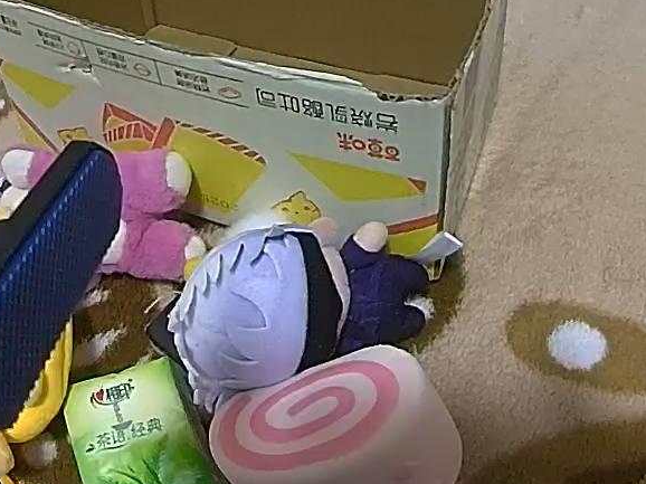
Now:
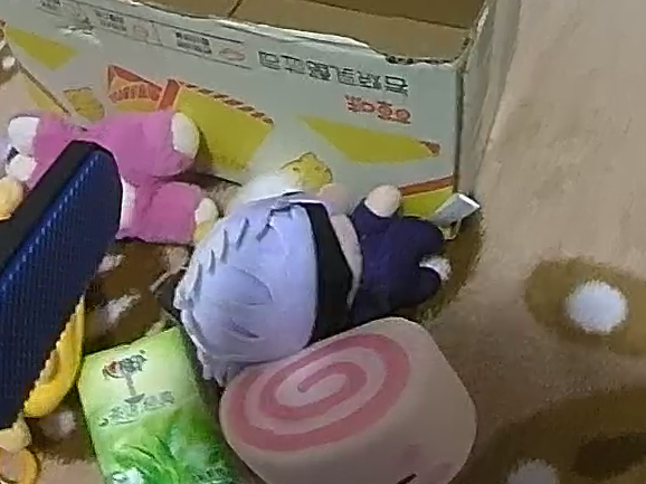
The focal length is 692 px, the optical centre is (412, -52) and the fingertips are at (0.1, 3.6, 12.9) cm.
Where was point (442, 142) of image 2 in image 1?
[428, 180]
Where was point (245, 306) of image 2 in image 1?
[239, 328]
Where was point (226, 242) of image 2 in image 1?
[221, 265]
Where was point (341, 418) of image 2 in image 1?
[332, 438]
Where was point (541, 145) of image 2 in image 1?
[523, 194]
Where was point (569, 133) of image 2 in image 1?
[550, 183]
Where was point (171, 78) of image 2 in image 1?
[167, 117]
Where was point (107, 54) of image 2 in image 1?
[105, 92]
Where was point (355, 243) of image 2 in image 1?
[345, 275]
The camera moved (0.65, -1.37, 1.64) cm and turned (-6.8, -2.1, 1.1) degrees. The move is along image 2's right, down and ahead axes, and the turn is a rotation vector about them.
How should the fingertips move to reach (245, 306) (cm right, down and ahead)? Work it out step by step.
In image 1: (239, 328)
Lens distortion: too large to triangulate
Depth: about 20.1 cm
Right of the camera: about -5.5 cm
Down from the camera: about 11.8 cm
Offset = (right, down, depth) - fingertips = (-5.5, 11.8, 20.1) - (0.1, 3.6, 12.9) = (-5.6, 8.2, 7.2) cm
Is that point where the fingertips would close? no
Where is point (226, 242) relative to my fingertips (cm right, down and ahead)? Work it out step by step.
In image 1: (221, 265)
Lens distortion: too large to triangulate
Depth: about 20.9 cm
Right of the camera: about -6.2 cm
Down from the camera: about 9.7 cm
Offset = (right, down, depth) - fingertips = (-6.2, 9.7, 20.9) - (0.1, 3.6, 12.9) = (-6.3, 6.1, 8.0) cm
Is that point where the fingertips would close? no
